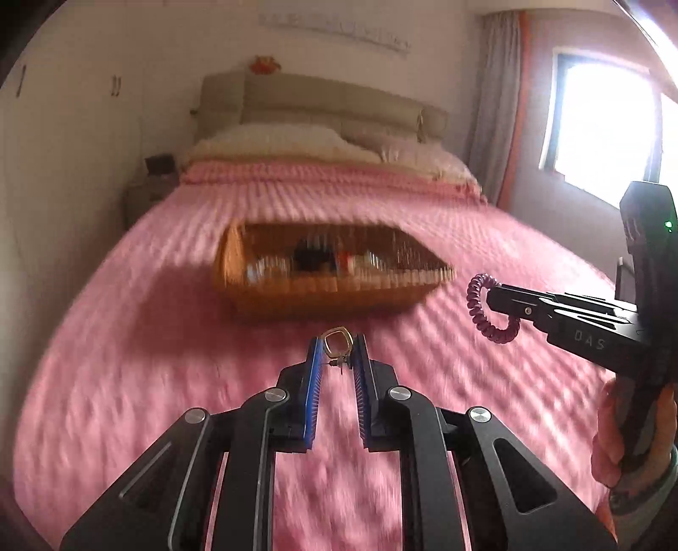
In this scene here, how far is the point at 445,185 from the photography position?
132.3 centimetres

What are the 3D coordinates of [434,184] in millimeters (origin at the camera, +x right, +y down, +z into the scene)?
(521, -513, 1275)

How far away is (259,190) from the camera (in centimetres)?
75.8

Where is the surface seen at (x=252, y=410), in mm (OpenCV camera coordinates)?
(-25, 37, 65)

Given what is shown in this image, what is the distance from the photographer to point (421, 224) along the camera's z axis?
66.5cm

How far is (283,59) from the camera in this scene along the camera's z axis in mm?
1304

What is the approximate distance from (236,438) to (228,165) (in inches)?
42.74

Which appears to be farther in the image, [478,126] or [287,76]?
[478,126]

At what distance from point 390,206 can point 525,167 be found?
67.48 inches

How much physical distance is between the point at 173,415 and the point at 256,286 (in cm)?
13.6

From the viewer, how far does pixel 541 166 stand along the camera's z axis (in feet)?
4.701

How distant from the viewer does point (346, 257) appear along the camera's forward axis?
1.263 feet

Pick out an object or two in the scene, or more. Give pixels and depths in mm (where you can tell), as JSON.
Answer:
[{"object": "wicker basket", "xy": [331, 293], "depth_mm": 259}, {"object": "pink bedspread", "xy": [127, 382], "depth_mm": 165}, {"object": "bright window", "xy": [606, 123]}, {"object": "beige headboard", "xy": [322, 100], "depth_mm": 1437}, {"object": "coil", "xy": [479, 305]}, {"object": "small gold earring", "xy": [337, 341], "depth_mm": 138}]

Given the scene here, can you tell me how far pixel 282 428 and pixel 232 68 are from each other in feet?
6.655

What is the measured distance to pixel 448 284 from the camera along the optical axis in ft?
1.311

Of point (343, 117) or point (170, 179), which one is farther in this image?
point (343, 117)

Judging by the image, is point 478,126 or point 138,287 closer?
point 138,287

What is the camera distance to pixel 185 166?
2.969 feet
